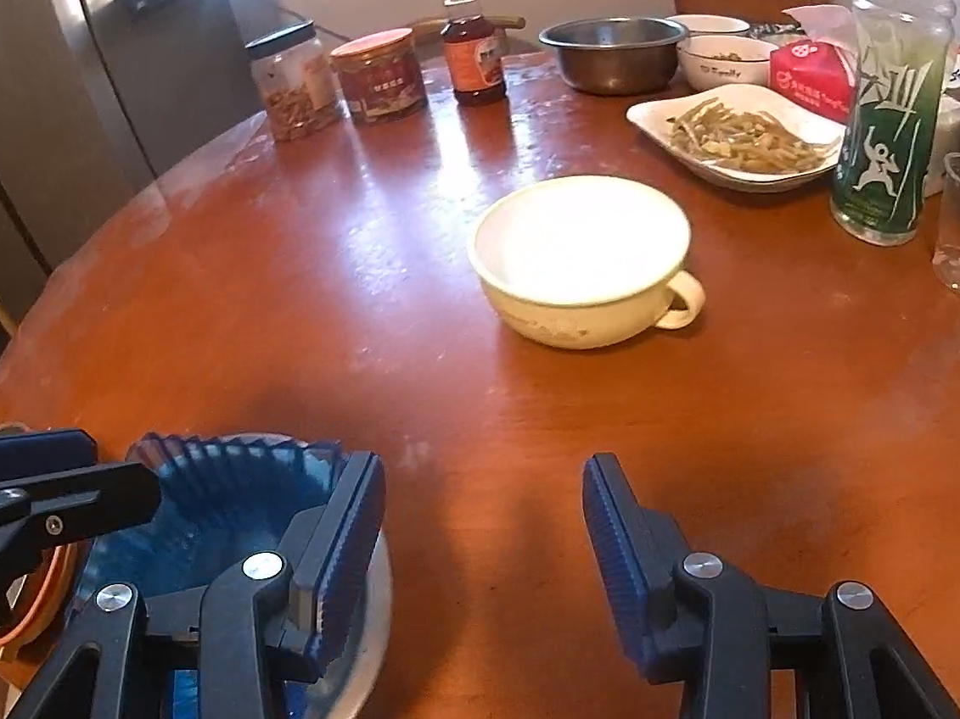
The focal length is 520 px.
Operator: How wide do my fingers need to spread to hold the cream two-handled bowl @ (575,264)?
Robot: 10.4cm
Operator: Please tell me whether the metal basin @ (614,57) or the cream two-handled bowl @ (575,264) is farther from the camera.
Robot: the metal basin
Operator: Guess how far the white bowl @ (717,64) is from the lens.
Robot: 41.4cm
